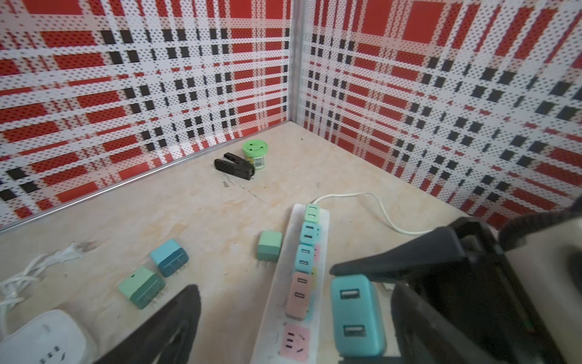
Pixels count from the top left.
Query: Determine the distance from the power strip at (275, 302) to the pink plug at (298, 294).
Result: approx. 0.053 meters
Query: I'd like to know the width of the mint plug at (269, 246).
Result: approx. 0.041 meters
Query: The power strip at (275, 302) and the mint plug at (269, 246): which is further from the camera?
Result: the mint plug
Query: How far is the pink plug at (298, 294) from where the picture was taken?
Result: approx. 0.261 meters
